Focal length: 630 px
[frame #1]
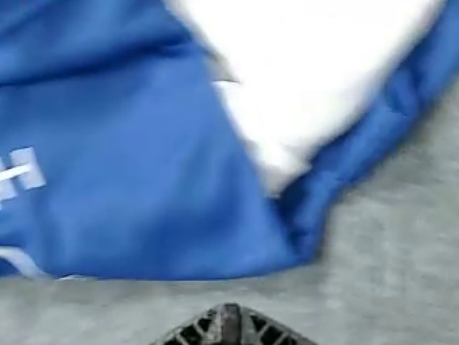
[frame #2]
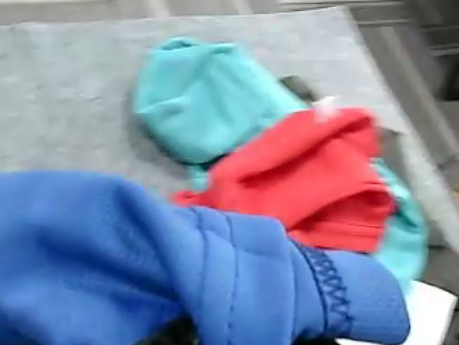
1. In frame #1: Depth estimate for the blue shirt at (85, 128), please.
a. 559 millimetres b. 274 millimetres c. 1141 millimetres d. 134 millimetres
b
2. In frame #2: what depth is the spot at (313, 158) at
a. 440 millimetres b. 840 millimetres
a
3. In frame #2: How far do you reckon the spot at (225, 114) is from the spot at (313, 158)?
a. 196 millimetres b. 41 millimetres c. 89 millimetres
c
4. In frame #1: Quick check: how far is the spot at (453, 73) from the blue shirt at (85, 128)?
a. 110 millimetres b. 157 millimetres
b
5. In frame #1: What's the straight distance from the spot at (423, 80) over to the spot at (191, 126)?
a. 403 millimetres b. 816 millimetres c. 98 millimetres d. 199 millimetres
c
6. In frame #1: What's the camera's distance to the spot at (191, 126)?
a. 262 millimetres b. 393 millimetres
a
